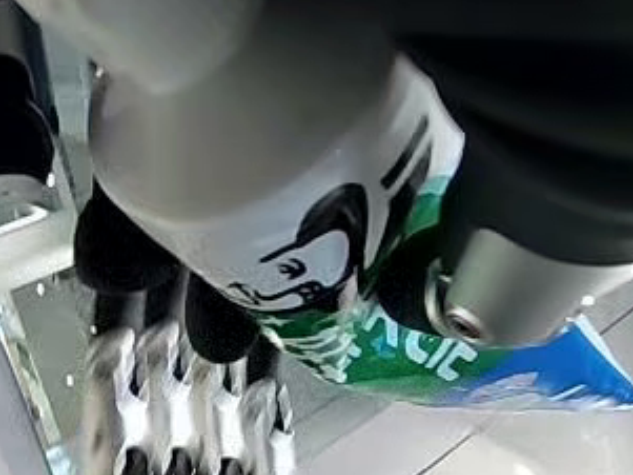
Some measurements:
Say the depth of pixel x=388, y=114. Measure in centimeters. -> 8.9 centimeters from the camera.
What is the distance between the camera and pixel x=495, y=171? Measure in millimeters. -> About 86 millimeters.
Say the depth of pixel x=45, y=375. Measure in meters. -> 0.650 meters from the camera.
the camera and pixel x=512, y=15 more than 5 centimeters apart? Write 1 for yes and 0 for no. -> 1
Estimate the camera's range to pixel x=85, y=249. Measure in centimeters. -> I'd say 13.5 centimeters.
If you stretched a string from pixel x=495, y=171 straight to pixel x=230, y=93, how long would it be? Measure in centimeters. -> It's about 3.4 centimeters.
